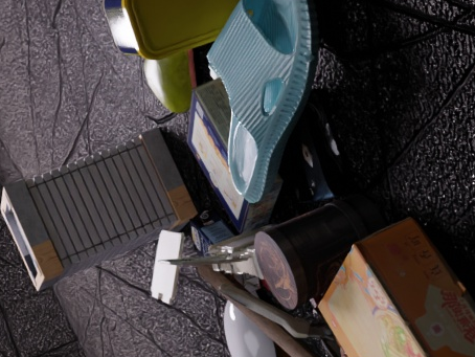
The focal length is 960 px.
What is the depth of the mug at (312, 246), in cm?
94.2
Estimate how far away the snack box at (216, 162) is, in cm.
112.5
